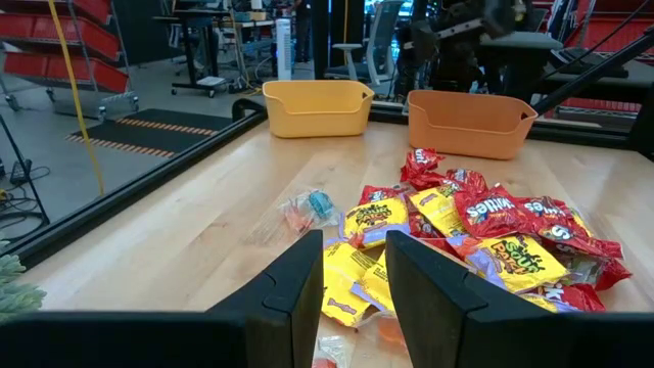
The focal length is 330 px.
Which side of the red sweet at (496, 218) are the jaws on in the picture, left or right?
left
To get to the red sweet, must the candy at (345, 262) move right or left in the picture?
right
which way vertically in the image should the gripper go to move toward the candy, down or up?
down
